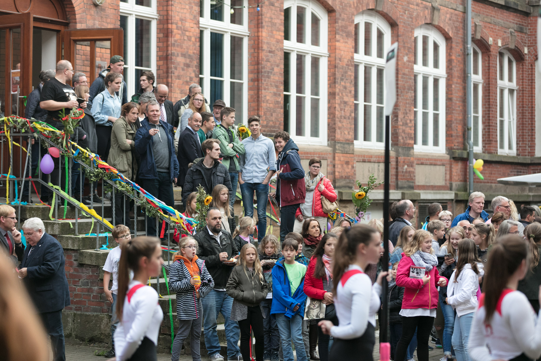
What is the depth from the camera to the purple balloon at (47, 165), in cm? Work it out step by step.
Edge pixels: (47, 153), (47, 174)
Physical size across the view ≈ 28.0 cm
Size in pixels = 174 - 153 = 21 px
Focal length ≈ 1320 px
Distance from the camera = focal length * physical size / size in pixels = 1320 * 28.0 / 21 = 1760.0 cm
